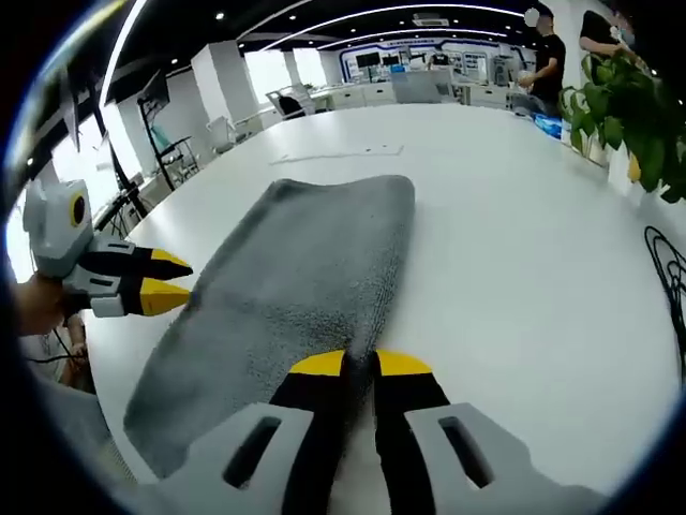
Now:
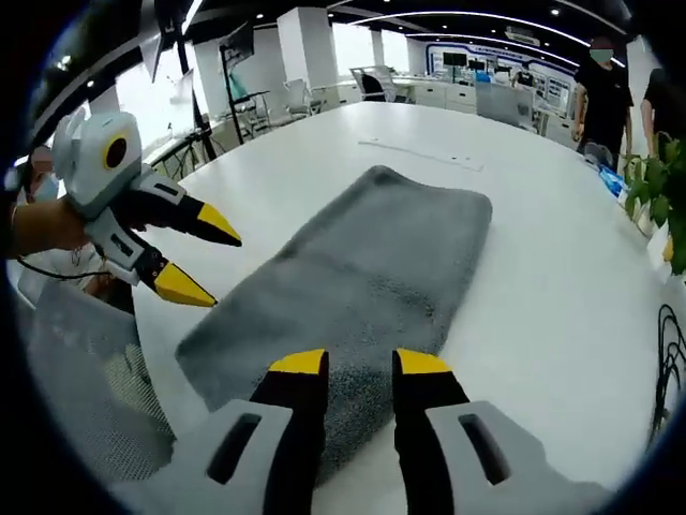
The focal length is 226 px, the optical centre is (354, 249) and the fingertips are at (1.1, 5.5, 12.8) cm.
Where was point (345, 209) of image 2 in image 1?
[245, 237]
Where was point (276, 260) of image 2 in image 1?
[180, 319]
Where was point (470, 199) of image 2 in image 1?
[383, 184]
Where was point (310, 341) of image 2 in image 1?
[230, 392]
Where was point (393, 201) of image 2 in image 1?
[296, 212]
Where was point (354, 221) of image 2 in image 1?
[255, 248]
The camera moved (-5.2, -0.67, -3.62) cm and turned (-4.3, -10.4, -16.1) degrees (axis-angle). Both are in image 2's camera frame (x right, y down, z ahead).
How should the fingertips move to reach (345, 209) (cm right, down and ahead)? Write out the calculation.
Same point in image 1: (245, 237)
Lens distortion: too large to triangulate
Depth by eye ~ 27.2 cm
Right of the camera = (x - centre x) * depth / focal length = (345 - 354) * 27.2 / 226 = -1.1 cm
Down from the camera = (y - centre y) * depth / focal length = (209 - 249) * 27.2 / 226 = -4.8 cm
From the fingertips = (right, down, depth) - fingertips = (-1.1, -4.8, 27.2) - (1.1, 5.5, 12.8) = (-2.2, -10.3, 14.4) cm
Between the fingers? no
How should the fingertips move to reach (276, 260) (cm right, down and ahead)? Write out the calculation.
Same point in image 1: (180, 319)
Lens distortion: too large to triangulate
Depth by eye ~ 22.7 cm
Right of the camera ~ -8.3 cm
Down from the camera ~ 1.1 cm
From the fingertips = (right, down, depth) - fingertips = (-8.3, 1.1, 22.7) - (1.1, 5.5, 12.8) = (-9.4, -4.4, 9.9) cm
Between the fingers? no
